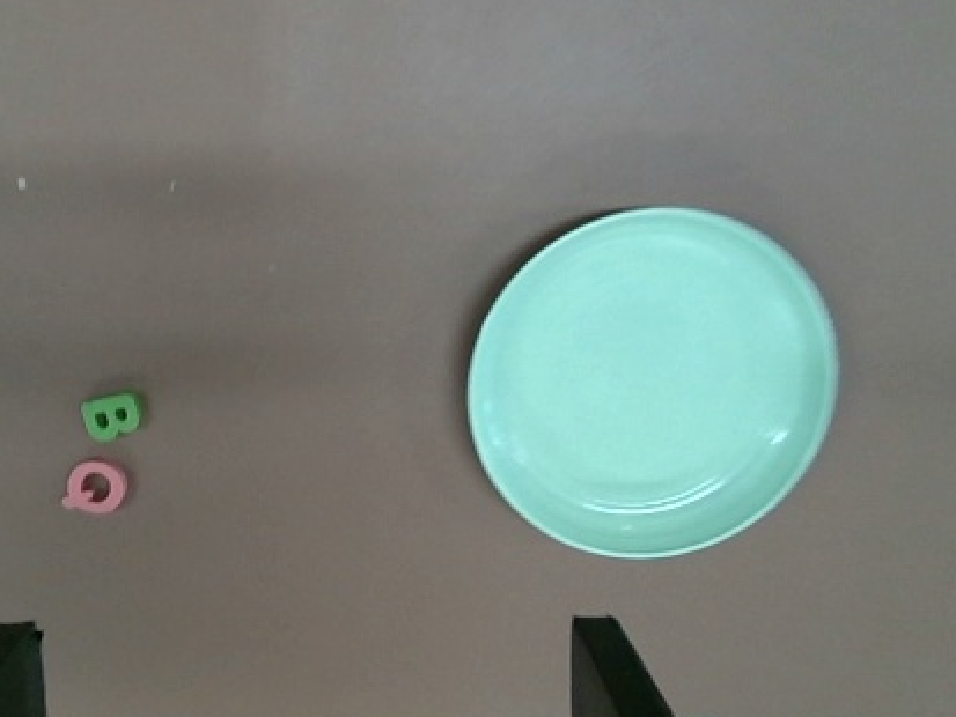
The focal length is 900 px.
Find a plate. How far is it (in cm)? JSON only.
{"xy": [656, 361], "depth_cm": 49.8}
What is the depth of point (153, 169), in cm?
48.3
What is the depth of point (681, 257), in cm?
48.6
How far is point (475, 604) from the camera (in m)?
0.535
